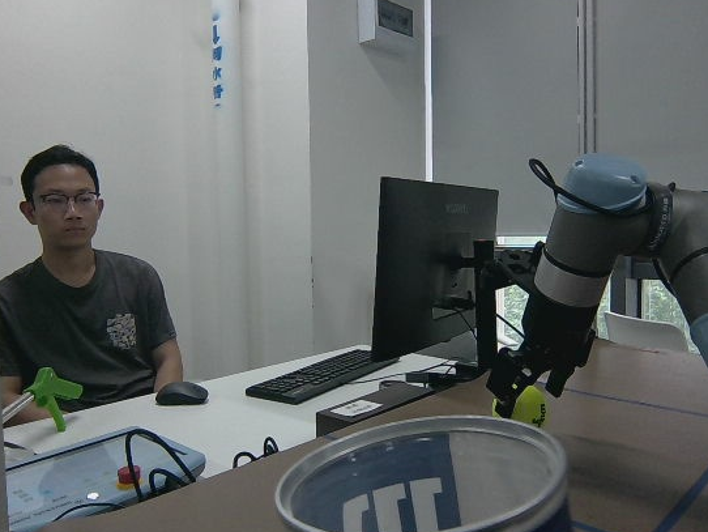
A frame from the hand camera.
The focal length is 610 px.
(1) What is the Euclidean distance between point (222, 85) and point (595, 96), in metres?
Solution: 1.626 metres
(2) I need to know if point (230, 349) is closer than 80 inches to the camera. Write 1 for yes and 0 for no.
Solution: 0
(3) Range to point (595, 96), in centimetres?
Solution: 129.5 centimetres
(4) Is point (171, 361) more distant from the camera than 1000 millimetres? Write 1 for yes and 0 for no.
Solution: 1
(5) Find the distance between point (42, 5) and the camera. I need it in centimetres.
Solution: 224.0 centimetres
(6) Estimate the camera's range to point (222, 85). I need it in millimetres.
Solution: 2476 millimetres
